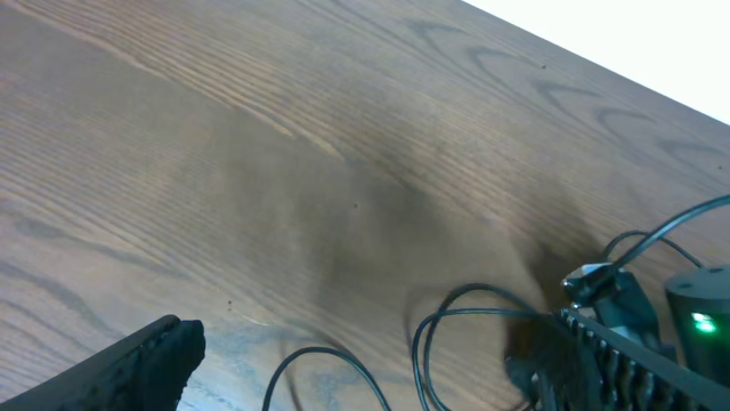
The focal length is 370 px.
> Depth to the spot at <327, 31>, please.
About 49.1 cm
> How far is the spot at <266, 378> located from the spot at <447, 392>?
About 16.5 cm
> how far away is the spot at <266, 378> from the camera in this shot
About 31.7 cm
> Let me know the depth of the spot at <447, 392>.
About 34.1 cm
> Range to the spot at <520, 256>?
About 41.1 cm
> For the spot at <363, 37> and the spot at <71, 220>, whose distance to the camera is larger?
The spot at <363, 37>
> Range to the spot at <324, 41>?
About 48.2 cm
